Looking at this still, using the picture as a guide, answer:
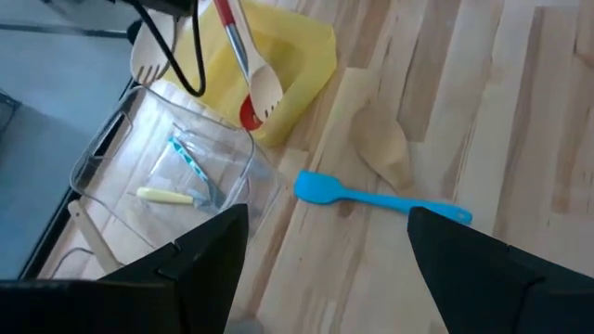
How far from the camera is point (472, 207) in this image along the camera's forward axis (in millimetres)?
326

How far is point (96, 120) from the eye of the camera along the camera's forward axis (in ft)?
6.682

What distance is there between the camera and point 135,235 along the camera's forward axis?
0.461 metres

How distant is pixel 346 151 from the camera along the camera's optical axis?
0.400m

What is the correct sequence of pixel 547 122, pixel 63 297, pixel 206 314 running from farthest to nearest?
pixel 547 122 → pixel 206 314 → pixel 63 297

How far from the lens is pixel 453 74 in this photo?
15.34 inches

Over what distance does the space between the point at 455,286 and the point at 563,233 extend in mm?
307

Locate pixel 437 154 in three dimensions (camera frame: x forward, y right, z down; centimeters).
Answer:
(35.9, 16.6, -1.8)

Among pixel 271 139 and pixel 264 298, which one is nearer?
pixel 264 298

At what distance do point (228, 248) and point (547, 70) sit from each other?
17.14 inches

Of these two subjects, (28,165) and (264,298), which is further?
(28,165)

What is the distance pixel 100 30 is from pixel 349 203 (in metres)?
2.940

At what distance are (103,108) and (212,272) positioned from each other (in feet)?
7.981

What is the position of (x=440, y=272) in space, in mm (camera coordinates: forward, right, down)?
(85, 40, 29)

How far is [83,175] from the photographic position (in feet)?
1.770

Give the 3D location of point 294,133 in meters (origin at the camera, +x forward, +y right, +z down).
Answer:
(0.437, -0.007, -0.053)

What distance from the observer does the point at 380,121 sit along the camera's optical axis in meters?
0.396

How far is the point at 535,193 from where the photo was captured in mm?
311

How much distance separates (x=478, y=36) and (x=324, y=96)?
0.219m

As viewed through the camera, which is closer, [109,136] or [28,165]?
[109,136]

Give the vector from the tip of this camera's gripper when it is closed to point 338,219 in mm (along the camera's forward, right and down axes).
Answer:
(260, 38, 42)

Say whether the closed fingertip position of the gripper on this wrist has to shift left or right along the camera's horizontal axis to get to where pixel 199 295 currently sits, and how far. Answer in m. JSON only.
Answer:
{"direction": "left", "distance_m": 0.033}

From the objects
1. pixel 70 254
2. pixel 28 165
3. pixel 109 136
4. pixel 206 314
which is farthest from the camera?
pixel 28 165

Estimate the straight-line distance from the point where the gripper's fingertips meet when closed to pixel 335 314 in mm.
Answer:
265

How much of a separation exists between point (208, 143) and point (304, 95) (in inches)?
6.95

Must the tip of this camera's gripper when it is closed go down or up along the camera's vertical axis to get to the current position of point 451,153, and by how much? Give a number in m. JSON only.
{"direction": "up", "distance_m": 0.038}

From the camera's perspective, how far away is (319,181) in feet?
1.280
